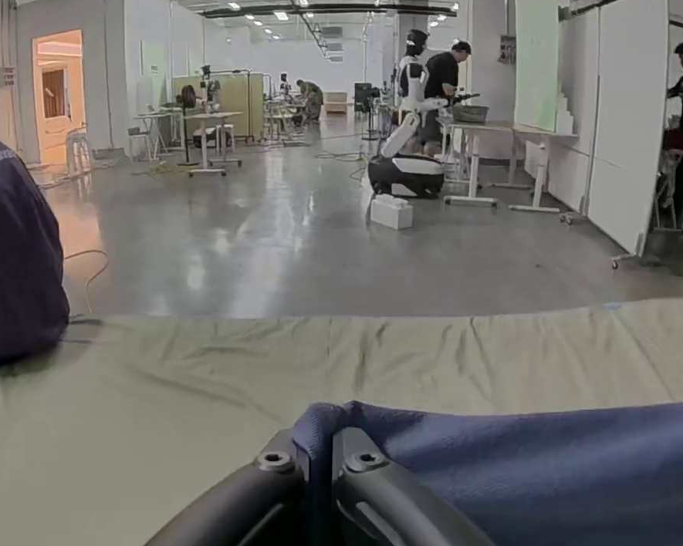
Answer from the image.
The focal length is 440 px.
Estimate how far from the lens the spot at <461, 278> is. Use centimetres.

Around 238.6 cm.

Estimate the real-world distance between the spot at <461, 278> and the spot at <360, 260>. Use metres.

About 0.628 m, straight-line.

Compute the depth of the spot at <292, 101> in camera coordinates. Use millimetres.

About 6339 mm.

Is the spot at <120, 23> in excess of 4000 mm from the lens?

yes

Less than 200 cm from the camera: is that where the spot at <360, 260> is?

no

